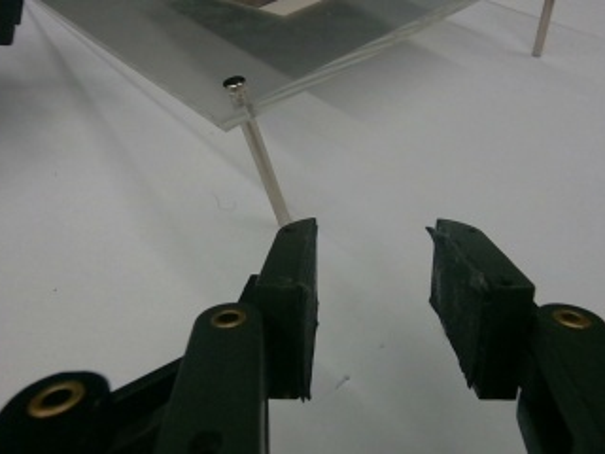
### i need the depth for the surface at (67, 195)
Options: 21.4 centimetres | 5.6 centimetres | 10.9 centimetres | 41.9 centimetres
21.4 centimetres

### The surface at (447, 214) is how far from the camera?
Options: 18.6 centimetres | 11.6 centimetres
18.6 centimetres

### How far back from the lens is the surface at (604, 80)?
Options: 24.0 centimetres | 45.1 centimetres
24.0 centimetres

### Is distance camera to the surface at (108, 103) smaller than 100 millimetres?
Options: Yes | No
No

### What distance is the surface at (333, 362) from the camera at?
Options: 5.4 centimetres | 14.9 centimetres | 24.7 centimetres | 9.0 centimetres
14.9 centimetres

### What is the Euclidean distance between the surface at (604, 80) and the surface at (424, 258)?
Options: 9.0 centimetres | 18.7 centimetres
18.7 centimetres

